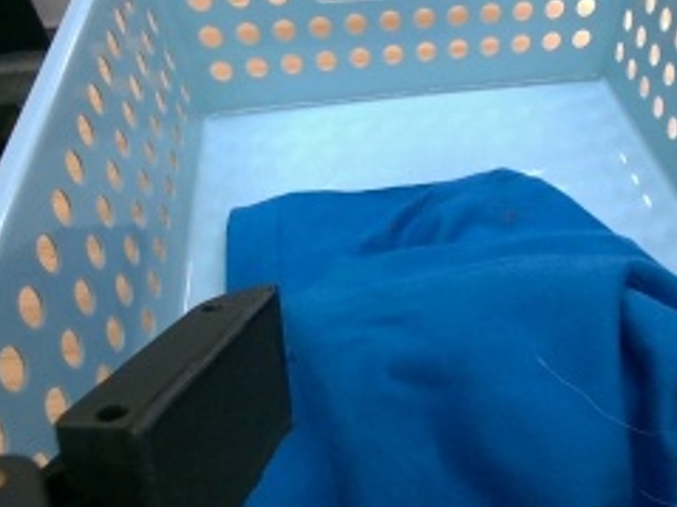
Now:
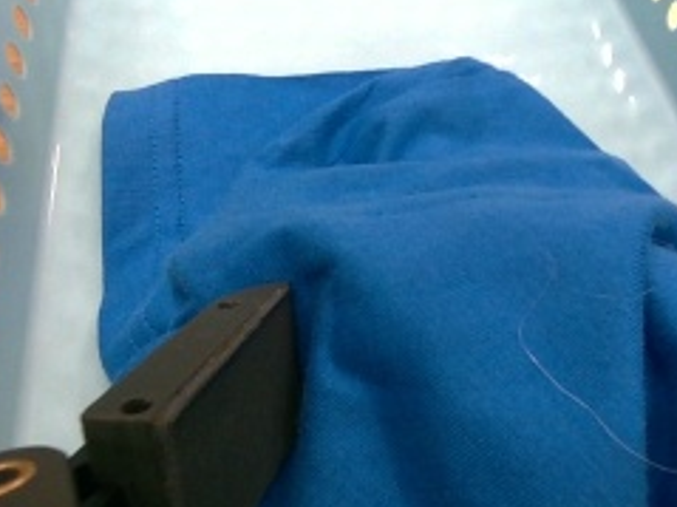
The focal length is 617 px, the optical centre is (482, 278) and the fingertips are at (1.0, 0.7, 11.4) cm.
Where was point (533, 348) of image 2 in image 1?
[543, 356]
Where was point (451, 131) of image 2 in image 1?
[493, 223]
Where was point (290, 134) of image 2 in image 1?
[368, 232]
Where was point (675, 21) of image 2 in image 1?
[674, 132]
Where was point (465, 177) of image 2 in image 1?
[499, 251]
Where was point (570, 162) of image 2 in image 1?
[583, 239]
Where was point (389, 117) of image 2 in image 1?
[443, 215]
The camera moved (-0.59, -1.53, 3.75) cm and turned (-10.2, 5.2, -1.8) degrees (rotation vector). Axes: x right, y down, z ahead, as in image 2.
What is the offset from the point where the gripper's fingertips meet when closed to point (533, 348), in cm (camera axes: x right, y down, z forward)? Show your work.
Same point in image 1: (543, 356)
Lens distortion: small
With the camera's turn undone = (543, 356) rotated by (10.2, -5.2, 1.8) degrees = (486, 247)
Shift in y = 247 - 348 = -101 px
Pixels from centre = 247 - 278 = -31 px
Depth = (focal length × move down - pixels from centre × move ahead) / shift = (617 × (-1.53) - (-31) × 3.75) / (-101) = (-944.01 - (-116.25)) / (-101) = -827.76 / (-101) = 8.2 cm
Right of the camera = (x - centre x) × depth / focal length = (533 - 482) × 8.2 / 617 = 0.7 cm
Down from the camera = (y - centre y) × depth / focal length = (348 - 278) × 8.2 / 617 = 0.9 cm
Offset = (right, down, depth) - fingertips = (0.7, 0.9, 8.2) - (1.0, 0.7, 11.4) = (-0.3, 0.2, -3.2) cm
Between the fingers? maybe
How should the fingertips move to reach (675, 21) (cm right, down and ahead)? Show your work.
Same point in image 1: (674, 132)
Lens distortion: small
With the camera's turn undone = (674, 132) rotated by (10.2, -5.2, 1.8) degrees = (630, 20)
Shift in x = 630 - 675 = -45 px
Pixels from centre = 630 - 482 = 148 px
Depth = (focal length × move right - pixels from centre × move ahead) / shift = (617 × (-0.59) - 148 × 3.75) / (-45) = (-364.03 - 555) / (-45) = -919.03 / (-45) = 20.4 cm
Right of the camera = (x - centre x) × depth / focal length = (675 - 482) × 20.4 / 617 = 6.4 cm
Down from the camera = (y - centre y) × depth / focal length = (21 - 278) × 20.4 / 617 = -8.5 cm
Offset = (right, down, depth) - fingertips = (6.4, -8.5, 20.4) - (1.0, 0.7, 11.4) = (5.4, -9.2, 9.0) cm
Between the fingers? no
